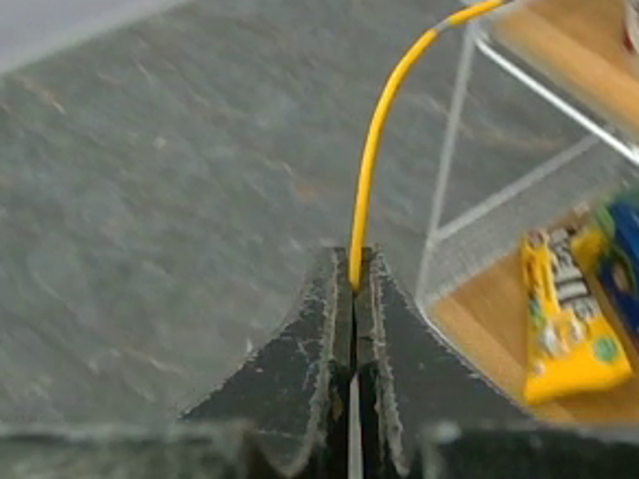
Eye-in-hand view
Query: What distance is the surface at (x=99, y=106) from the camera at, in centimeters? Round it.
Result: About 72 cm from the camera.
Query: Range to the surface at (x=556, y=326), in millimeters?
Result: It's about 536 mm away.
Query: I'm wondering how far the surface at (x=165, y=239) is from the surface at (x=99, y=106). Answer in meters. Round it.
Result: About 0.16 m apart.
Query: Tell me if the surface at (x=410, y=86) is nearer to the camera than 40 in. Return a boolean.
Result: true
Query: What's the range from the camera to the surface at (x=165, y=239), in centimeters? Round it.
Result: Roughly 63 cm.
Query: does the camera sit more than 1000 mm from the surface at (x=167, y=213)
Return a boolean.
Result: false
